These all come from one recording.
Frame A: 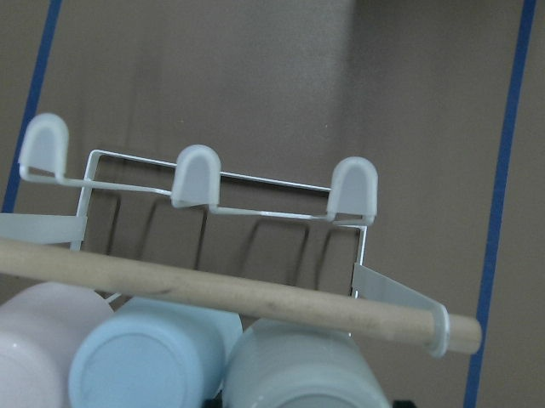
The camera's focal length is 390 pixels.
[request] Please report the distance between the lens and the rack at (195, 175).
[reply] 0.168 m or so.
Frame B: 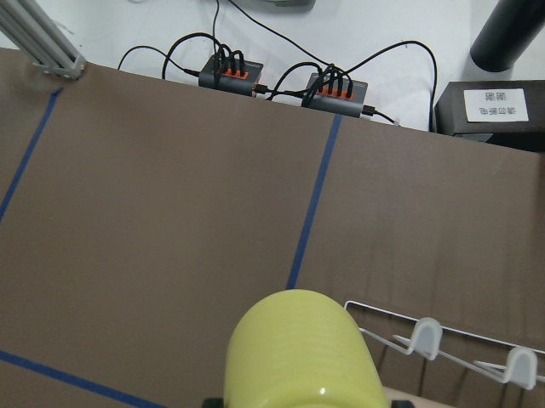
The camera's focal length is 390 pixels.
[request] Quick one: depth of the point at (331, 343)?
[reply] The camera is 0.170 m from the point at (331, 343).
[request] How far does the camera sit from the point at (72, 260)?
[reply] Approximately 0.495 m.
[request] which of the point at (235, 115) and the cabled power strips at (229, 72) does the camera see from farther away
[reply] My answer is the cabled power strips at (229, 72).
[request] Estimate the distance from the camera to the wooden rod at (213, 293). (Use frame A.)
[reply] Roughly 0.148 m from the viewpoint.
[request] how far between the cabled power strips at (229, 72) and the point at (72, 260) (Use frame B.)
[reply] About 0.365 m, straight-line.
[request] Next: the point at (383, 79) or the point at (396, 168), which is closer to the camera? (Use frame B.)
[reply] It looks like the point at (396, 168) is nearer.
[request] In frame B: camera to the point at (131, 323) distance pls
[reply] Maybe 0.467 m.
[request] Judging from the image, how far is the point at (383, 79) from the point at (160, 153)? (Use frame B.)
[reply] Estimated: 0.375 m.
